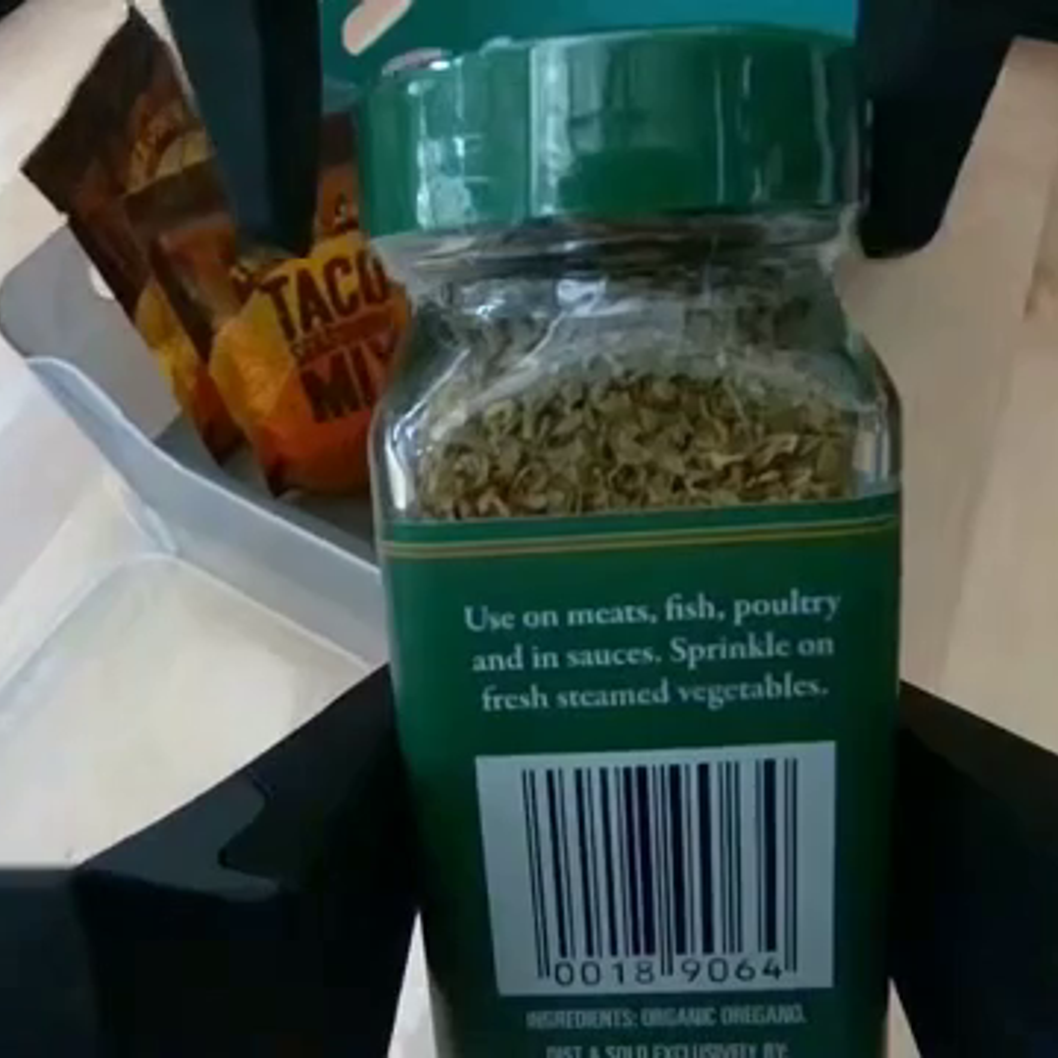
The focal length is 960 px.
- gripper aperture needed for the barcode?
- About 29 mm
